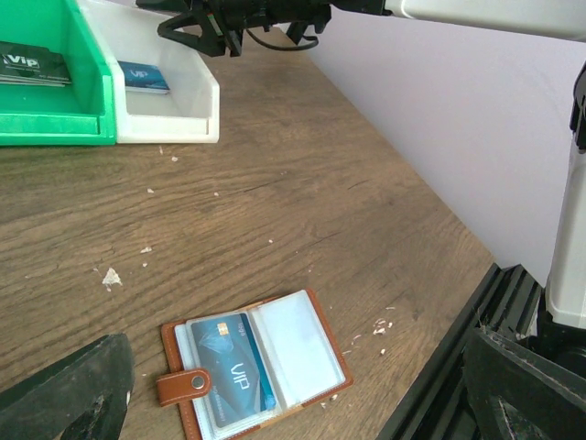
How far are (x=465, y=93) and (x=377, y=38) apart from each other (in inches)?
8.99

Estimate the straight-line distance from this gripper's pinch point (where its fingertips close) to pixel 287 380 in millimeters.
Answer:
245

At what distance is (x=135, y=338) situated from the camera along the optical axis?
289mm

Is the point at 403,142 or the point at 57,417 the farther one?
the point at 403,142

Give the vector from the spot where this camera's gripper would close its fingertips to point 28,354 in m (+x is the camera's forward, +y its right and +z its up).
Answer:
(0.154, -0.189, -0.057)

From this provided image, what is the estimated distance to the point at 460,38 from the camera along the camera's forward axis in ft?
2.20

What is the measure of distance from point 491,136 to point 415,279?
35.6 centimetres

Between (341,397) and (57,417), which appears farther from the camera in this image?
(341,397)

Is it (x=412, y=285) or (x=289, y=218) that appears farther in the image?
(x=412, y=285)

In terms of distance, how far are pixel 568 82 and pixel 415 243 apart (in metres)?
0.37

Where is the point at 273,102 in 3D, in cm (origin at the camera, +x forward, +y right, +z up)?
(62.8, -4.1, 21.2)

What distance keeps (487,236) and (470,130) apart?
217 millimetres

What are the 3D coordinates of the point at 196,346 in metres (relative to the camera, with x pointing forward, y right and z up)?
(0.299, -0.084, -0.103)

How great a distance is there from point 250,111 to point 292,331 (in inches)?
14.67

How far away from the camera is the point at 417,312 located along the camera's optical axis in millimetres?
480

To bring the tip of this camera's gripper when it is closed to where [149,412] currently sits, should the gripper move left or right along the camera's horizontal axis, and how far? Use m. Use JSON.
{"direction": "left", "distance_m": 0.110}

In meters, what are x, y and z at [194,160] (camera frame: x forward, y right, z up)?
(0.446, -0.127, 0.077)

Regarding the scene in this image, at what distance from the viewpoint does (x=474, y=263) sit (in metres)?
0.64

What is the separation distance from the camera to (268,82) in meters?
0.66

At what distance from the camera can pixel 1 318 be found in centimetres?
25.4

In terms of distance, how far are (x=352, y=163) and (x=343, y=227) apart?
0.550ft

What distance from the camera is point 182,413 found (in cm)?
26.9

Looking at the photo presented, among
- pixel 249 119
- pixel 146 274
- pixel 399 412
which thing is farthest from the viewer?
pixel 249 119

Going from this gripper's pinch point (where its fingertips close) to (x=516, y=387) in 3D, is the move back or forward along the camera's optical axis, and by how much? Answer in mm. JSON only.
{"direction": "back", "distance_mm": 22}

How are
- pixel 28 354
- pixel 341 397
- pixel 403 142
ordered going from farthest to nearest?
pixel 403 142 → pixel 341 397 → pixel 28 354

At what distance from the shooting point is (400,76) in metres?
0.76

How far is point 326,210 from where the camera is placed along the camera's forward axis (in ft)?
1.69
